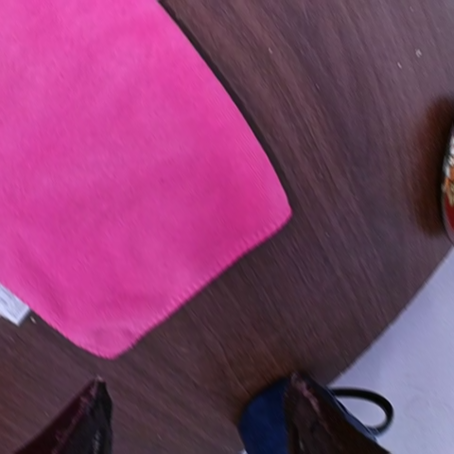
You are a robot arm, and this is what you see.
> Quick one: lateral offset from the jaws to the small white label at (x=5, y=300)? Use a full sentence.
The lateral move that lines the hand up with the small white label at (x=5, y=300) is 0.100m to the left.
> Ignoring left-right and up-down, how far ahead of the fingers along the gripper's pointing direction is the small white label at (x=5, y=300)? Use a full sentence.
The gripper's remaining advance to be level with the small white label at (x=5, y=300) is 0.054m.
